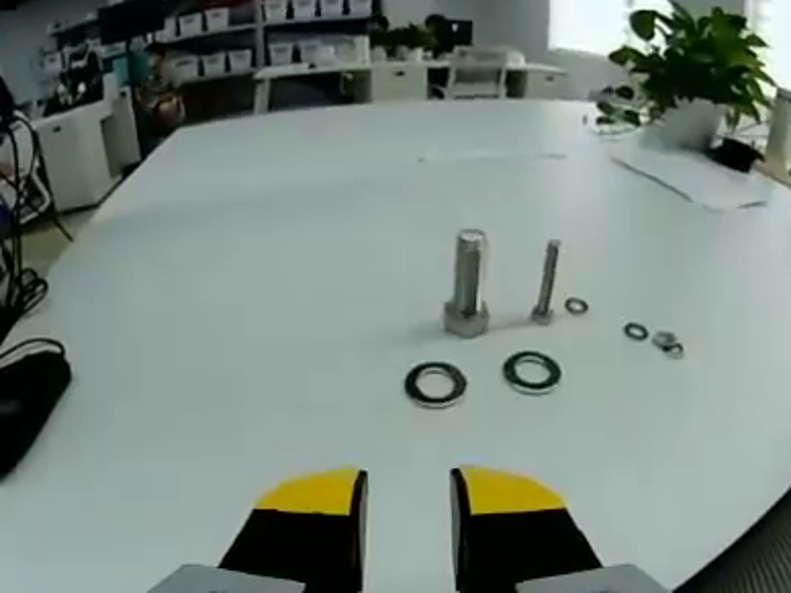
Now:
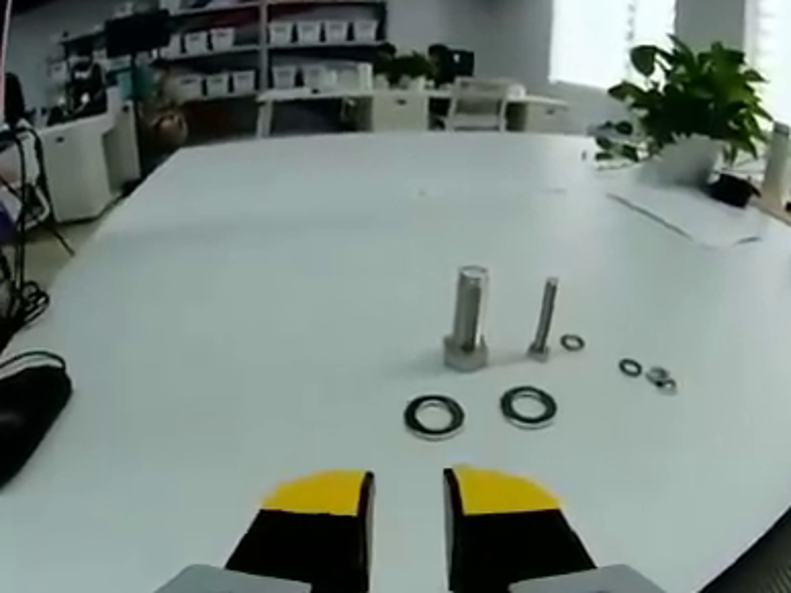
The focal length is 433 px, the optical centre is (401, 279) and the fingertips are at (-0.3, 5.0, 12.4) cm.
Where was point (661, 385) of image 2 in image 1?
[667, 349]
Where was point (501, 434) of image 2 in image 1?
[505, 400]
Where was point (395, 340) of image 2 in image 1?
[394, 311]
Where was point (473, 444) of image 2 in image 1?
[475, 412]
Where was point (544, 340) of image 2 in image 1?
[547, 303]
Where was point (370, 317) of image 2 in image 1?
[370, 287]
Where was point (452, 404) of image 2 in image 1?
[454, 371]
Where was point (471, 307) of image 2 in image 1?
[471, 272]
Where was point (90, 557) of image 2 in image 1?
[92, 547]
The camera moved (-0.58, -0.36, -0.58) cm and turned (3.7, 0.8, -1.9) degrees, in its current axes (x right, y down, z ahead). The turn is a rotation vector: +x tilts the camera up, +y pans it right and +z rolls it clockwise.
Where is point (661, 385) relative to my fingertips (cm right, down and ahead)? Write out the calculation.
Match in image 1: (667, 349)
Lens distortion: too large to triangulate
Depth by eye ≈ 26.7 cm
Right of the camera ≈ 18.9 cm
Down from the camera ≈ 7.7 cm
From the fingertips = (right, down, depth) - fingertips = (18.9, 7.7, 26.7) - (-0.3, 5.0, 12.4) = (19.2, 2.7, 14.3) cm
Between the fingers? no
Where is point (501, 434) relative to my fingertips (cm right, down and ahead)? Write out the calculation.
Match in image 1: (505, 400)
Lens distortion: small
With the camera's turn undone = (505, 400) rotated by (-3.7, -0.8, 1.9) degrees = (496, 434)
Shift in x = 496 - 501 = -5 px, too small to triangulate
Depth by eye ≈ 23.8 cm
Right of the camera ≈ 5.9 cm
Down from the camera ≈ 9.1 cm
From the fingertips = (right, down, depth) - fingertips = (5.9, 9.1, 23.8) - (-0.3, 5.0, 12.4) = (6.2, 4.1, 11.4) cm
Between the fingers? no
